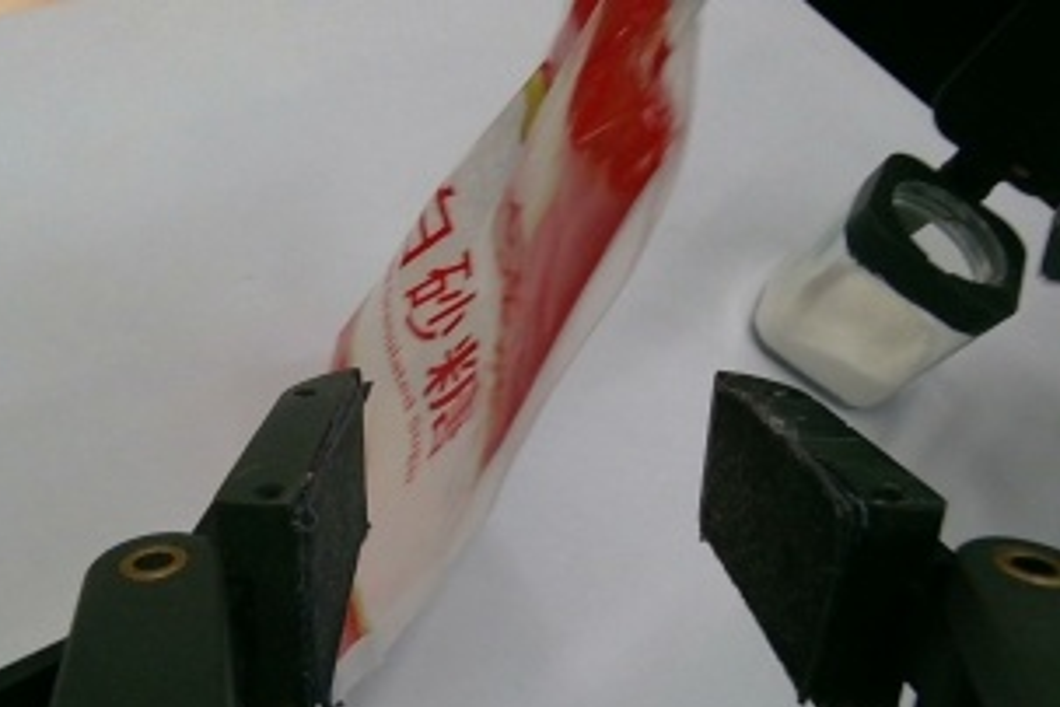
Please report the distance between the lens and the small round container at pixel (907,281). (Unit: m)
I'd say 0.298 m.
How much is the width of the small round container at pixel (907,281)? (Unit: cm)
It measures about 6.8 cm.
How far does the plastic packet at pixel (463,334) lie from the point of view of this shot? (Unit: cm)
Somewhere near 16.6 cm.
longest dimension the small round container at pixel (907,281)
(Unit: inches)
It comes to about 4.0 in.
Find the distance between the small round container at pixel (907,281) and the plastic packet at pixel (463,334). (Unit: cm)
Just about 22.3 cm.
